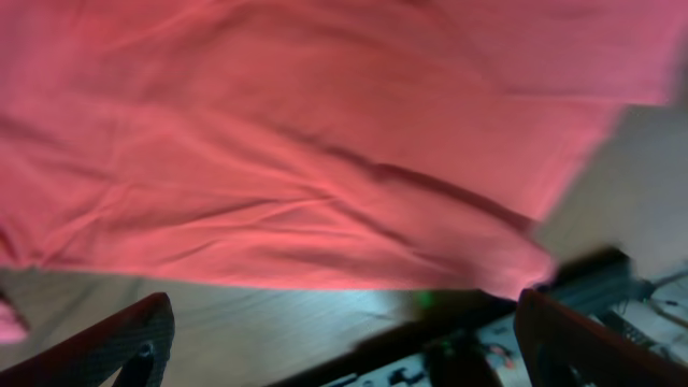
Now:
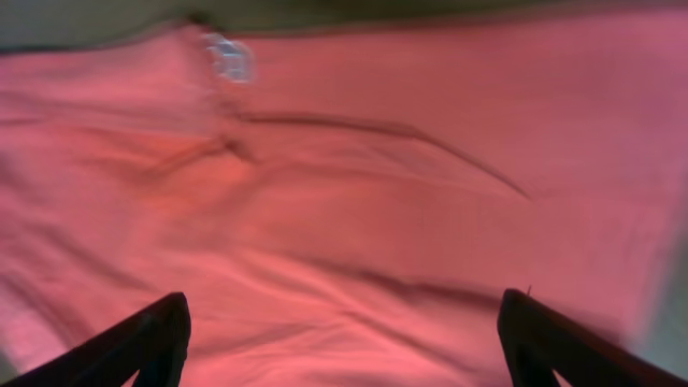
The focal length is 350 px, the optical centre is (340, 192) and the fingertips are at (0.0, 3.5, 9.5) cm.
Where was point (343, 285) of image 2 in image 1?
[307, 157]
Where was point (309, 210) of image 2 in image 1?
[285, 69]
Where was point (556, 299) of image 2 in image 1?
[491, 190]
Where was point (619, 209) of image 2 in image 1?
[564, 119]
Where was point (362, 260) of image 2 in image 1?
[332, 133]
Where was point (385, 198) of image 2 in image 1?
[370, 68]
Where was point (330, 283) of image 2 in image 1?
[293, 154]
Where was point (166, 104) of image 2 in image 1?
out of view
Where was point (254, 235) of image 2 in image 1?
[213, 91]
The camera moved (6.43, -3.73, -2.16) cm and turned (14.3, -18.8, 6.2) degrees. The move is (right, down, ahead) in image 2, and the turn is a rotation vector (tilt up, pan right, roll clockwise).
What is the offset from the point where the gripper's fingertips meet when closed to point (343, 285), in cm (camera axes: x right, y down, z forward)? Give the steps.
In image 1: (307, 157)
Lens distortion: small
With the camera's turn undone = (307, 157) rotated by (-14.3, 18.8, -6.2) degrees = (425, 243)
Shift in x = 425 - 343 = 82 px
Pixels from centre = 425 - 340 = 85 px
Depth = (focal length * move right - pixels from centre * move ahead) / shift = (350 * 6.43 - 85 * (-2.16)) / 82 = (2250.5 - (-183.6)) / 82 = 2434.1 / 82 = 29.7 cm
Right of the camera = (x - centre x) * depth / focal length = (343 - 340) * 29.7 / 350 = 0.3 cm
Down from the camera = (y - centre y) * depth / focal length = (285 - 192) * 29.7 / 350 = 7.9 cm
Offset = (right, down, depth) - fingertips = (0.3, 7.9, 29.7) - (0.0, 3.5, 9.5) = (0.3, 4.4, 20.2) cm
Between the fingers? no
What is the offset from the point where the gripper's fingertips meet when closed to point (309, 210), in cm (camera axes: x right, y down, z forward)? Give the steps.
In image 1: (285, 69)
Lens distortion: small
With the camera's turn undone = (285, 69) rotated by (-14.3, 18.8, -6.2) degrees = (393, 162)
Shift in x = 393 - 309 = 84 px
Pixels from centre = 393 - 340 = 53 px
Depth = (focal length * move right - pixels from centre * move ahead) / shift = (350 * 6.43 - 53 * (-2.16)) / 84 = (2250.5 - (-114.48)) / 84 = 2364.98 / 84 = 28.2 cm
Right of the camera = (x - centre x) * depth / focal length = (309 - 340) * 28.2 / 350 = -2.5 cm
Down from the camera = (y - centre y) * depth / focal length = (210 - 192) * 28.2 / 350 = 1.5 cm
Offset = (right, down, depth) - fingertips = (-2.5, 1.5, 28.2) - (0.0, 3.5, 9.5) = (-2.5, -2.0, 18.7) cm
Between the fingers? no
